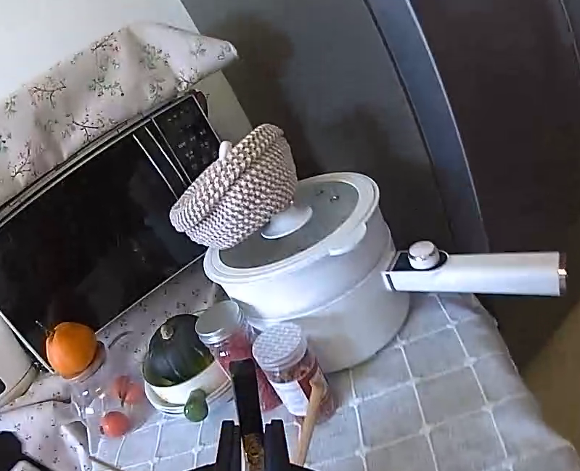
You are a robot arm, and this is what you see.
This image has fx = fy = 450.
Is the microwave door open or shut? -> The microwave door is shut.
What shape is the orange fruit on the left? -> The orange fruit is round, like a ball.
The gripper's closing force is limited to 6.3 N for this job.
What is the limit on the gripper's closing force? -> The closing force is limited to 6.3 N.
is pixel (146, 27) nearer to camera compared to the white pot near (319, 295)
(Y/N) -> N
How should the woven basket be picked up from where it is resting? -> Grip the basket gently by its rim and lift it straight up so the lid under it isn't knocked.
